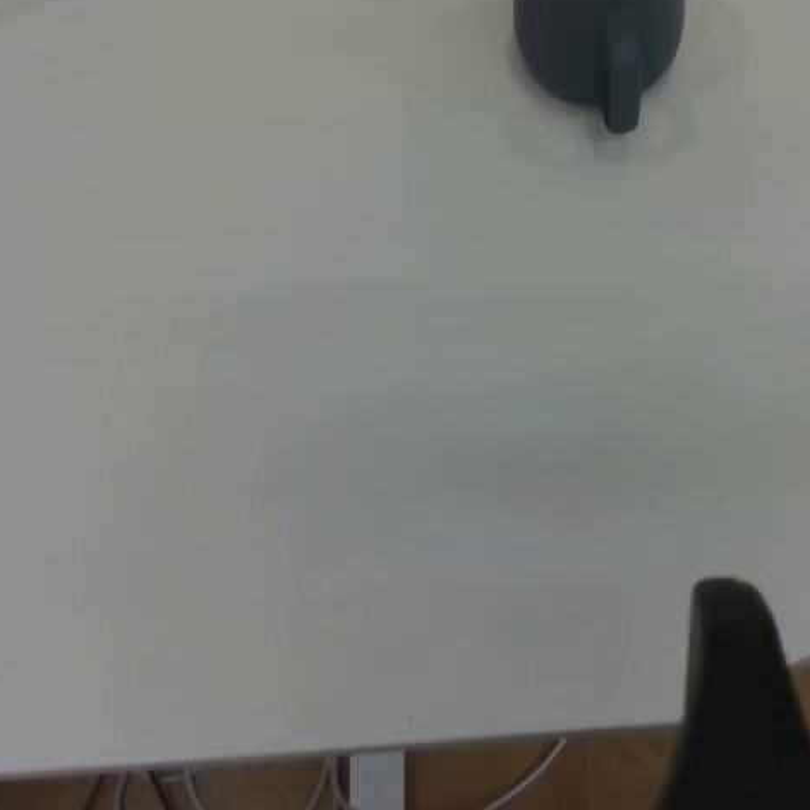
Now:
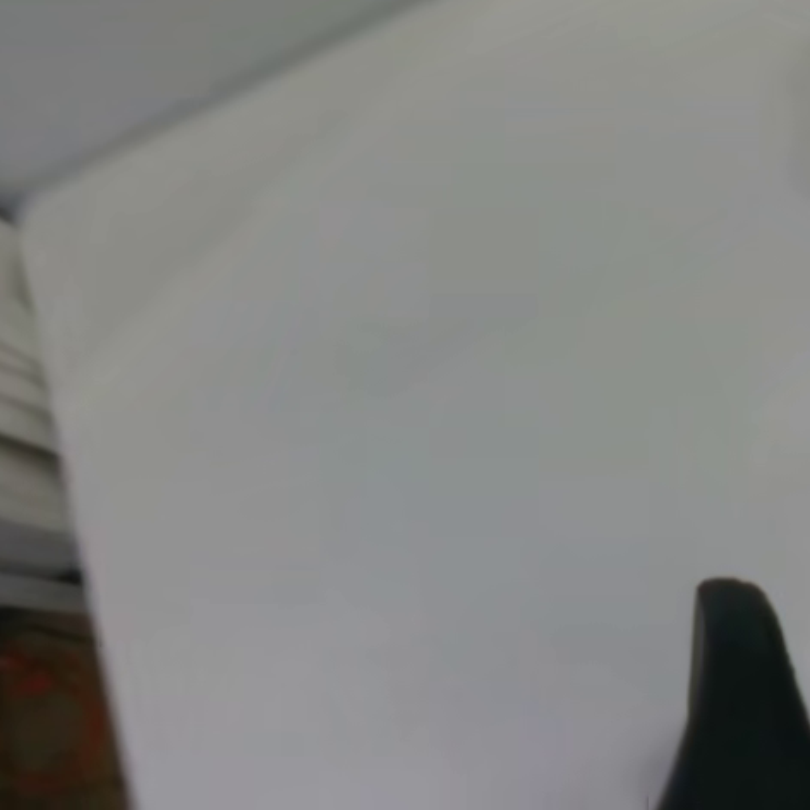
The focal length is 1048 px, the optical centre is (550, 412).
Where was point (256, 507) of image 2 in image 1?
[132, 199]
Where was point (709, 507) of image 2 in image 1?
[629, 352]
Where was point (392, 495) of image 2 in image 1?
[288, 234]
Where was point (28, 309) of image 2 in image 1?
out of view
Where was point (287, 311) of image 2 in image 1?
[254, 31]
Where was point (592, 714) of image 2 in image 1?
[417, 517]
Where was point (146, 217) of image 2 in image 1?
out of view
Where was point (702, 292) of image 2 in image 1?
[698, 152]
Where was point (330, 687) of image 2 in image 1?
[129, 399]
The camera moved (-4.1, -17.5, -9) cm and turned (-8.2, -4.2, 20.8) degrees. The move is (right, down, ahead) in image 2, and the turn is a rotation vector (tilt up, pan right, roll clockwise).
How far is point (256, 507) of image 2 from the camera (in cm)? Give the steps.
In image 1: (132, 199)
Lens distortion: small
Without the rotation = (132, 199) rotated by (8.2, 4.2, -20.8) degrees = (132, 201)
Disparity in y = 201 - 507 = -306 px
Pixels from centre = 201 - 412 = -211 px
Depth = (focal length * move down - pixels from centre * move ahead) / disparity = (1048 * (-17.5) - (-211) * (-9)) / (-306) = (-18340 - 1899) / (-306) = -20239 / (-306) = 66.1 cm
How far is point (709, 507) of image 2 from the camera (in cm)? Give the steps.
In image 1: (629, 352)
Lens distortion: small
Without the rotation = (629, 352) rotated by (8.2, 4.2, -20.8) degrees = (653, 162)
Disparity in y = 162 - 507 = -345 px
Pixels from centre = 162 - 412 = -250 px
Depth = (focal length * move down - pixels from centre * move ahead) / disparity = (1048 * (-17.5) - (-250) * (-9)) / (-345) = (-18340 - 2250) / (-345) = -20590 / (-345) = 59.7 cm
